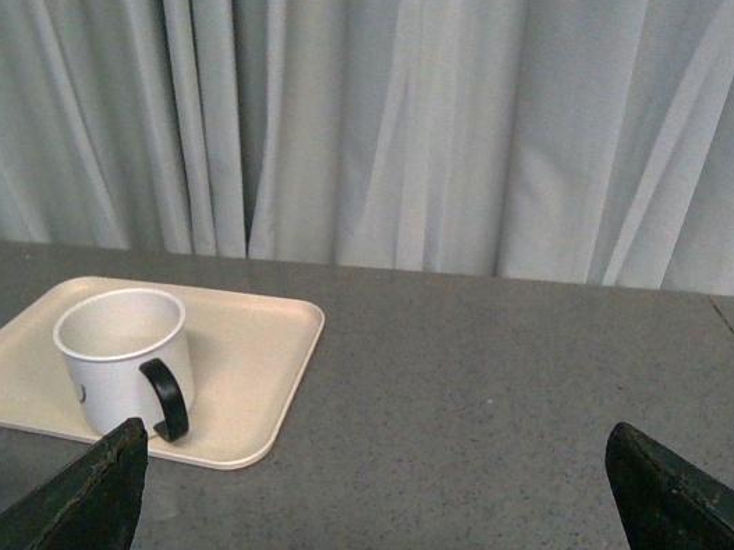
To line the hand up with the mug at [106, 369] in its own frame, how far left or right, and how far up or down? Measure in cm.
16.8 centimetres left, then 16.0 centimetres down
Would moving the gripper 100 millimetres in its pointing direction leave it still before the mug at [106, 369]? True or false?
true
